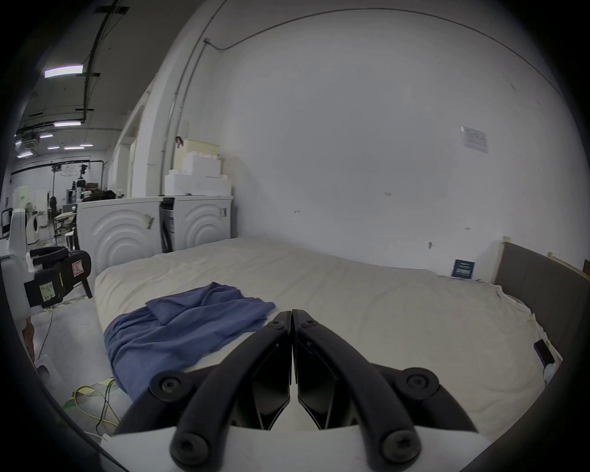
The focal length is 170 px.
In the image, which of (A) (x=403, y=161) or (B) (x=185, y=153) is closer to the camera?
(A) (x=403, y=161)

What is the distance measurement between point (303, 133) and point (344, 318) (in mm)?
1273

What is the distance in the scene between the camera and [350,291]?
2.207 feet

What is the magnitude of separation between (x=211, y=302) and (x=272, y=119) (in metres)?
1.479

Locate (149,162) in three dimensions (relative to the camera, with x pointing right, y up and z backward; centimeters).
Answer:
(-152.9, 77.5, -130.6)

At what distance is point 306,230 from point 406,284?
2.607 ft

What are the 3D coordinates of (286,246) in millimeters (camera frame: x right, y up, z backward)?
(-62, -73, -1284)

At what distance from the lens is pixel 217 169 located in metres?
1.306

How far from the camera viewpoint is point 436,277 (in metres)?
0.800

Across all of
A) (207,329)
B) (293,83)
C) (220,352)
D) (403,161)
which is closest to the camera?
(220,352)

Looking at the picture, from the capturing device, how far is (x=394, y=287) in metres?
0.702

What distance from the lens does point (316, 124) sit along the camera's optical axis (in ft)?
3.759

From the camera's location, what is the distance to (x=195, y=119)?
1.629 m

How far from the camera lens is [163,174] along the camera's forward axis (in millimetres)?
1495

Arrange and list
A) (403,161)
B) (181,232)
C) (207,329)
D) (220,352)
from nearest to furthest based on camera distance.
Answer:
(220,352) → (207,329) → (403,161) → (181,232)

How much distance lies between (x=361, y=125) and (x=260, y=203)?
101.9 cm

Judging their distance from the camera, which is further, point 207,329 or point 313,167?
point 313,167

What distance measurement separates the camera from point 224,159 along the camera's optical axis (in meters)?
1.618

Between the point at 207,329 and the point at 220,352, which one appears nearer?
the point at 220,352

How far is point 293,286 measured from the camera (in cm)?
68.2

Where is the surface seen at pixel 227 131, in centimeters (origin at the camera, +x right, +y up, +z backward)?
(-71.9, 111.5, -155.0)

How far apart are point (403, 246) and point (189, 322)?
118.6 centimetres

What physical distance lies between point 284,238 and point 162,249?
36.18 inches
